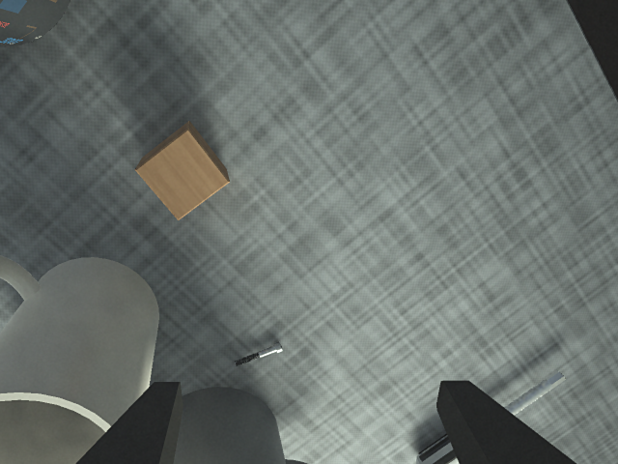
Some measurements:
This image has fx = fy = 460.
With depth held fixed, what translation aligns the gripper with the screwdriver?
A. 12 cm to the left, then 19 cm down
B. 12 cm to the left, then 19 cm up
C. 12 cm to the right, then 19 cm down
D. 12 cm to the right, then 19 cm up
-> C
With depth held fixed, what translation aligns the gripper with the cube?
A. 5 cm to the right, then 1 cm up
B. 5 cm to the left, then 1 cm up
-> B
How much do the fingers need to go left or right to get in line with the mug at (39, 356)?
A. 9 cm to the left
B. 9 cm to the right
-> A
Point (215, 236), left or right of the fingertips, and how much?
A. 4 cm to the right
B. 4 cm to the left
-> B
